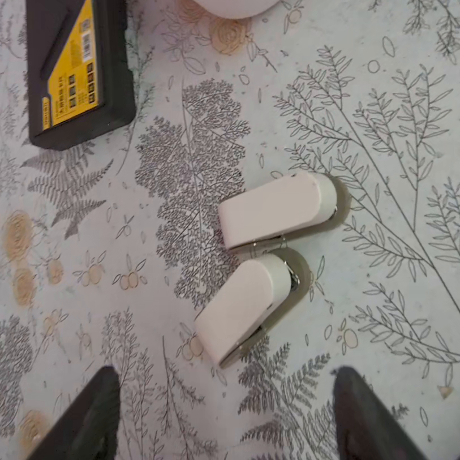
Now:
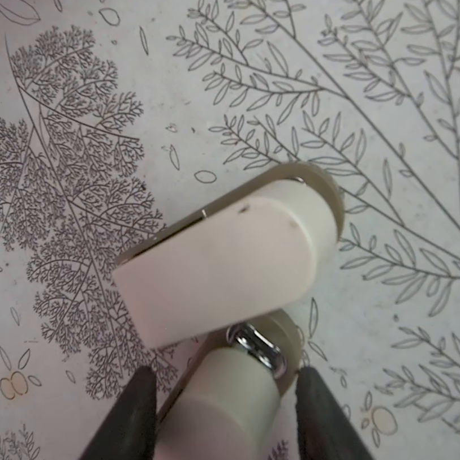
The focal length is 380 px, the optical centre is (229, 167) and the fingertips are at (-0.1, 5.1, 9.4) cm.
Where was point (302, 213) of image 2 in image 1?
[320, 181]
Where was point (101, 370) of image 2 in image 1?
[187, 279]
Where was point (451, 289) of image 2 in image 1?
[401, 263]
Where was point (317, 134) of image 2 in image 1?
[343, 163]
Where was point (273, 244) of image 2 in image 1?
[301, 191]
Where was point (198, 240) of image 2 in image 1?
[269, 187]
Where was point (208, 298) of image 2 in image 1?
[263, 215]
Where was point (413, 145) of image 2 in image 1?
[394, 178]
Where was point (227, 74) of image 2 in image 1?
[301, 121]
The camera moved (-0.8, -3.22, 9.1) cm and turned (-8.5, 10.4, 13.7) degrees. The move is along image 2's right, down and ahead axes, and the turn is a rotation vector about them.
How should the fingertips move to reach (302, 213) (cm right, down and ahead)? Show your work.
Match in image 1: (320, 181)
Lens distortion: small
Corrected for the turn = (320, 181) rotated by (8.5, -10.4, -13.7) degrees = (244, 112)
Disparity in y = 112 - 213 = -101 px
Pixels from centre = 112 - 167 = -55 px
Depth = (focal length · move down - pixels from centre · move ahead) / disparity = (380 · (-3.22) - (-55) · 9.1) / (-101) = (-1223.6 - (-500.5)) / (-101) = -723.1 / (-101) = 7.2 cm
Right of the camera = (x - centre x) · depth / focal length = (302 - 229) · 7.2 / 380 = 1.4 cm
Down from the camera = (y - centre y) · depth / focal length = (213 - 167) · 7.2 / 380 = 0.9 cm
From the fingertips = (right, down, depth) - fingertips = (1.4, 0.9, 7.2) - (-0.1, 5.1, 9.4) = (1.5, -4.2, -2.2) cm
If I closed now, would that point be between the fingertips? no
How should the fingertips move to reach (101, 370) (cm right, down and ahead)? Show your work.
Match in image 1: (187, 279)
Lens distortion: small
Corrected for the turn = (187, 279) rotated by (8.5, -10.4, -13.7) degrees = (140, 238)
Disparity in y = 238 - 370 = -132 px
Pixels from centre = 238 - 167 = 71 px
Depth = (focal length · move down - pixels from centre · move ahead) / disparity = (380 · (-3.22) - 71 · 9.1) / (-132) = (-1223.6 - 646.1) / (-132) = -1869.7 / (-132) = 14.2 cm
Right of the camera ≈ -4.8 cm
Down from the camera ≈ 7.1 cm
From the fingertips = (right, down, depth) - fingertips = (-4.8, 7.1, 14.2) - (-0.1, 5.1, 9.4) = (-4.7, 2.0, 4.8) cm
If I closed now, would that point be between the fingertips? no
